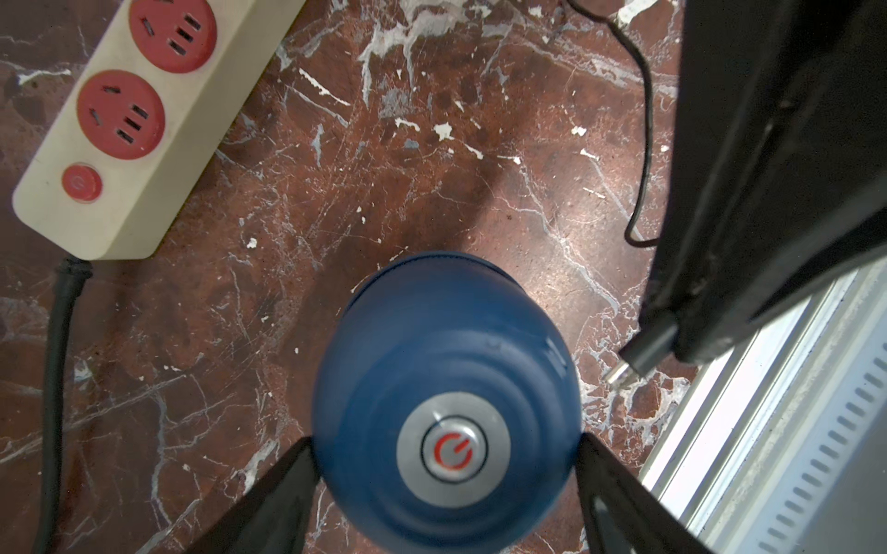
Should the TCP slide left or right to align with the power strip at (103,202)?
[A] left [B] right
A
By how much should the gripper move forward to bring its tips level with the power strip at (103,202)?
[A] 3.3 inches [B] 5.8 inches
A
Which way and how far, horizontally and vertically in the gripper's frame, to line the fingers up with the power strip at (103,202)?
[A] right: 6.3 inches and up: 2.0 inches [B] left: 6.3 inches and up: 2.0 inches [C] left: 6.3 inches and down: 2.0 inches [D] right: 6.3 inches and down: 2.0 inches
B
